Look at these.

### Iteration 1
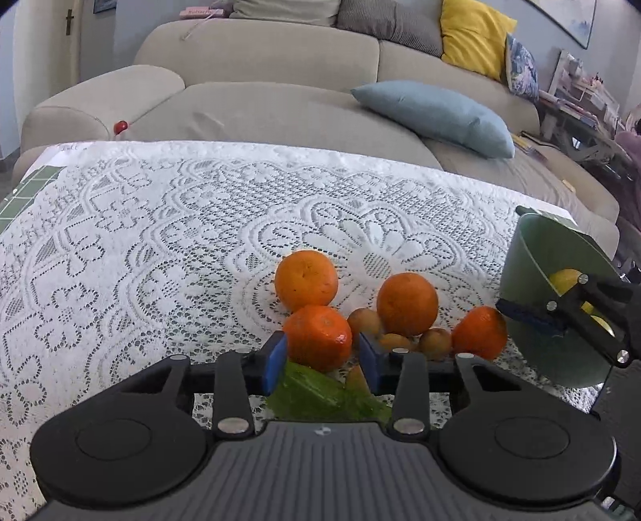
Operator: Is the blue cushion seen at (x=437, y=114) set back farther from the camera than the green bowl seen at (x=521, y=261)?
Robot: Yes.
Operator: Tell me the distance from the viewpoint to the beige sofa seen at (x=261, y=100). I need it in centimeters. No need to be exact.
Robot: 65 cm.
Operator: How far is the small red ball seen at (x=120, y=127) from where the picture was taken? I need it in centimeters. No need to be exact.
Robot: 51 cm.

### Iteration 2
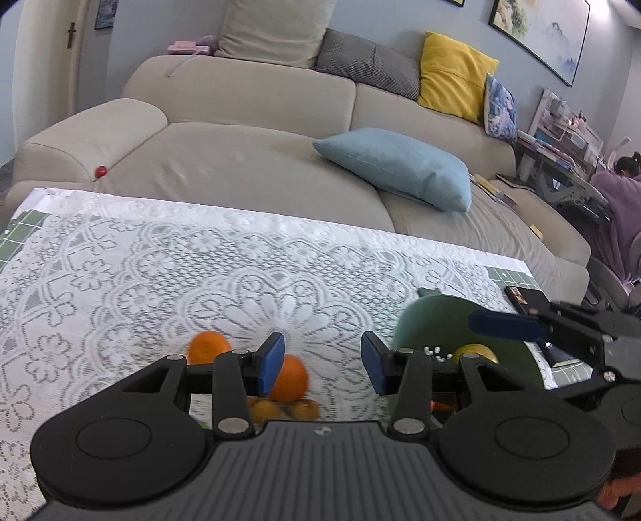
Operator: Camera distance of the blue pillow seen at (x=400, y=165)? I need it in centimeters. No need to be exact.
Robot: 75 cm.

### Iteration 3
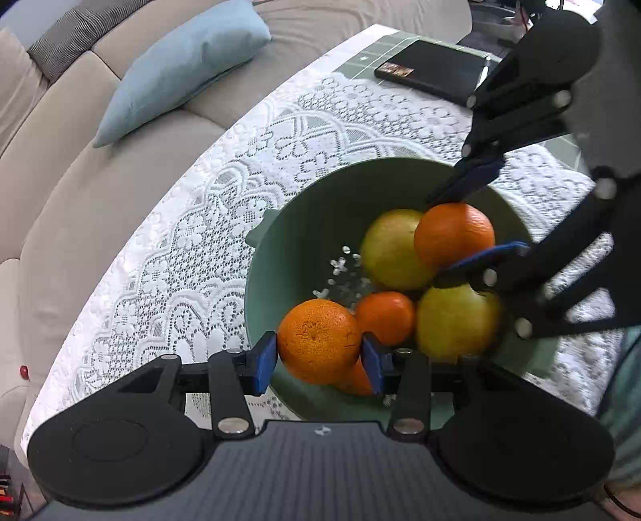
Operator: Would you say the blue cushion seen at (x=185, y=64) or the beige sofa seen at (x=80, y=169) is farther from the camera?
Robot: The beige sofa.
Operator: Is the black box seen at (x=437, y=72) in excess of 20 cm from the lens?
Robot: Yes.

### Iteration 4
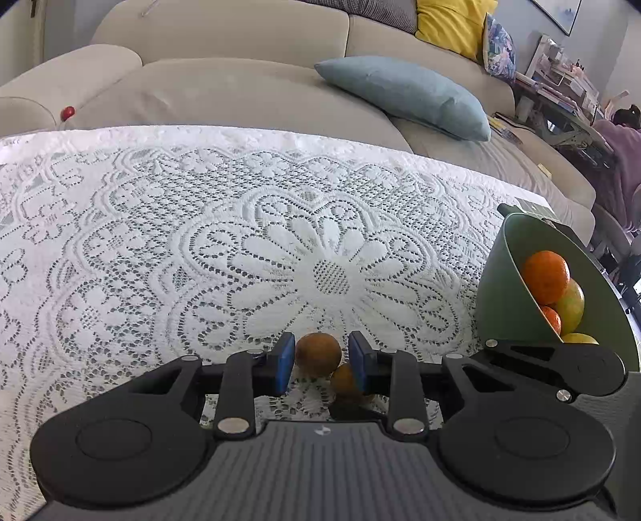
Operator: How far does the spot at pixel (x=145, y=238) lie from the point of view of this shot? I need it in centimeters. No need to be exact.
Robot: 21 cm.
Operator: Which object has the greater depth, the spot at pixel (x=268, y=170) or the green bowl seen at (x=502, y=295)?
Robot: The spot at pixel (x=268, y=170).

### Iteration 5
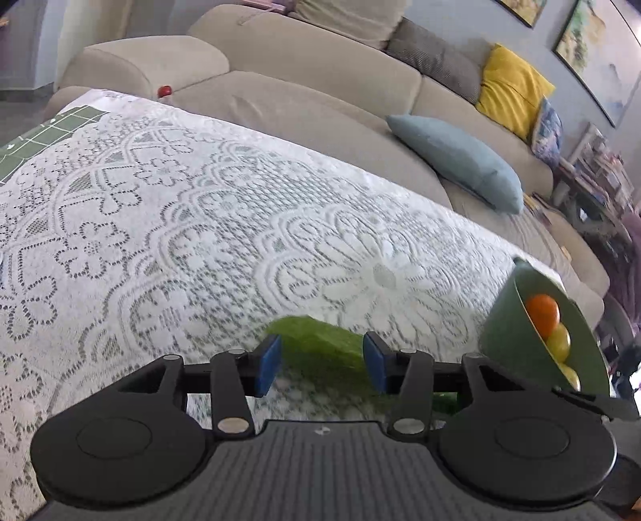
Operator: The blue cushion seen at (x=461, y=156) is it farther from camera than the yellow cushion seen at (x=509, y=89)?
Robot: No.
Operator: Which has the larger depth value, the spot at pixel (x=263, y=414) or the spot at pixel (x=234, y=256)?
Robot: The spot at pixel (x=234, y=256).
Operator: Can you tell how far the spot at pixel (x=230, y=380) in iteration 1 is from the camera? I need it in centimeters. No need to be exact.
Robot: 8 cm.
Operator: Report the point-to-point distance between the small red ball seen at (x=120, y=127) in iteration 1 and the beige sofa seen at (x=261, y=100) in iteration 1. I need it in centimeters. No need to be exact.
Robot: 35 cm.

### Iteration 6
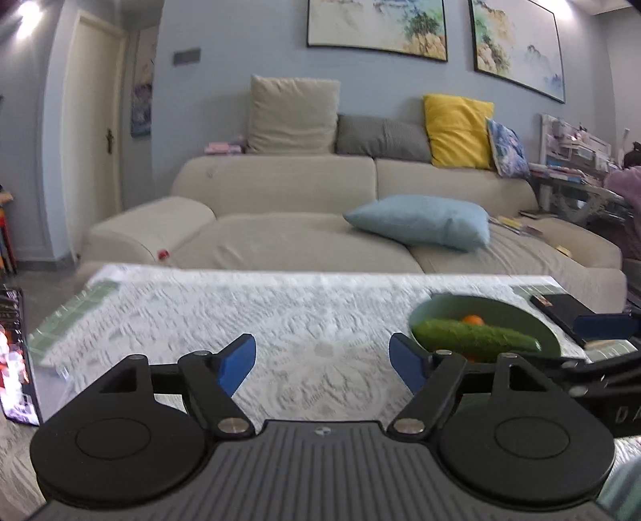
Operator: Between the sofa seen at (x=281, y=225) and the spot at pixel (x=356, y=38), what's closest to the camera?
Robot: The sofa seen at (x=281, y=225).
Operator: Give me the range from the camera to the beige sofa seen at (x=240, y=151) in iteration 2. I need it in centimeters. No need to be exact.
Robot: 75 cm.
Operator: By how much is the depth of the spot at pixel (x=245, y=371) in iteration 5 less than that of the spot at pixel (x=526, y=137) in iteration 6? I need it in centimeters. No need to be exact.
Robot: 136 cm.
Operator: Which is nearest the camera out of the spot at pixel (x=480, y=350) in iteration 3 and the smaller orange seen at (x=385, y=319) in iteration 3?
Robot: The spot at pixel (x=480, y=350) in iteration 3.
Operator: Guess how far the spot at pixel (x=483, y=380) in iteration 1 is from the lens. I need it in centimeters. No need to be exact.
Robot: 8 cm.
